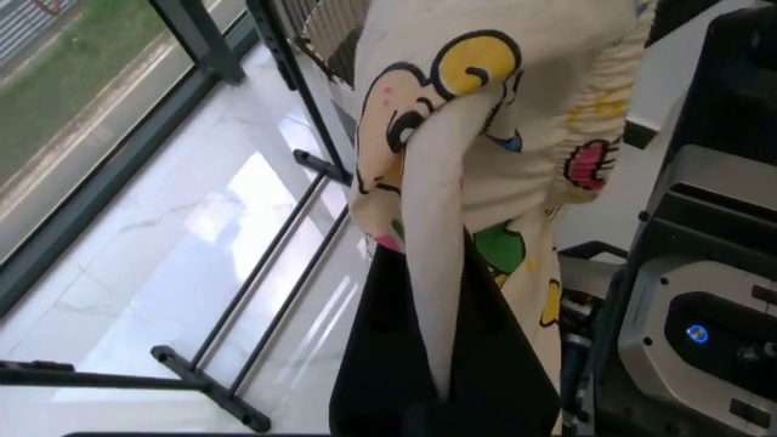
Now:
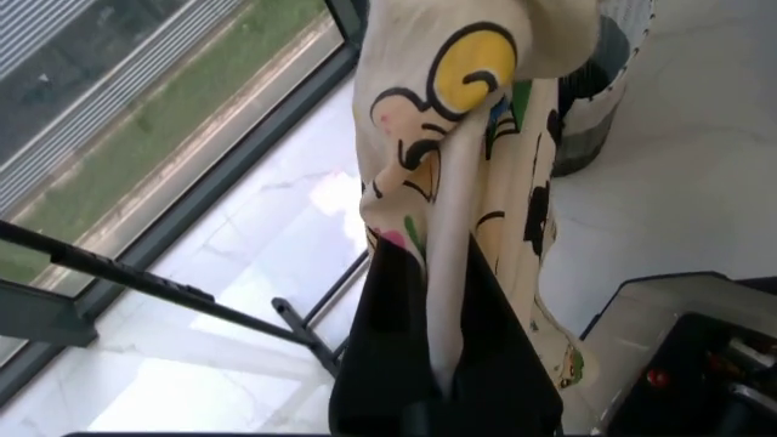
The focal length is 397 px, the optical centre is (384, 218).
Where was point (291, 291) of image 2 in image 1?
[174, 336]
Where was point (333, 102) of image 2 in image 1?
[196, 125]
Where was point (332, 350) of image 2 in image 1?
[227, 387]
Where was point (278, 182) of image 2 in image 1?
[140, 221]
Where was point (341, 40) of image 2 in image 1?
[193, 61]
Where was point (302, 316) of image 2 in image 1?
[189, 359]
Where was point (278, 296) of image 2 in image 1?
[158, 345]
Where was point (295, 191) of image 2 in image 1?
[163, 226]
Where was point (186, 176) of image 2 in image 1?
[19, 226]
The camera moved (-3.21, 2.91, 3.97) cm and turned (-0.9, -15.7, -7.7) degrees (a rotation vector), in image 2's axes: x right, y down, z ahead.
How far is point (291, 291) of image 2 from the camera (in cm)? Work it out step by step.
Match in image 1: (174, 336)
Lens distortion: small
Without the rotation = (174, 336) rotated by (0.9, 15.7, 7.7) degrees = (287, 299)
Parallax in y = 299 - 291 = 8 px, too small to triangulate
Estimated depth ≈ 130.5 cm
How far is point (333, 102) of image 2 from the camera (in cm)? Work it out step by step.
Match in image 1: (196, 125)
Lens distortion: small
Without the rotation = (196, 125) rotated by (0.9, 15.7, 7.7) degrees = (329, 110)
Parallax in y = 110 - 102 = 8 px, too small to triangulate
Estimated depth ≈ 161.8 cm
